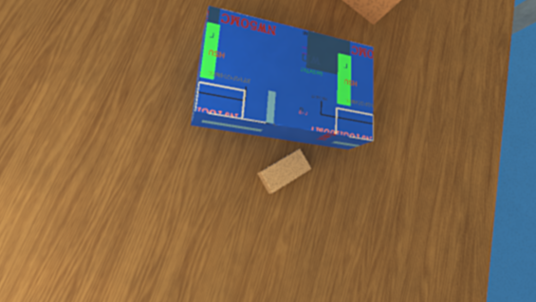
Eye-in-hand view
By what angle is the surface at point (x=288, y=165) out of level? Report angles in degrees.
0
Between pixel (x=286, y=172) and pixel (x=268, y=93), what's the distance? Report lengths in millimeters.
110
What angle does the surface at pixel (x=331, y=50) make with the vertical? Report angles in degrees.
90
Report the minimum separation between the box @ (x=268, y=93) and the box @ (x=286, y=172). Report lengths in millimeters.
13
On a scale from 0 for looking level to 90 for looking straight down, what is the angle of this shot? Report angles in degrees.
69
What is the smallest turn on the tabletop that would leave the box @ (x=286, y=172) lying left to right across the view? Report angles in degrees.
32
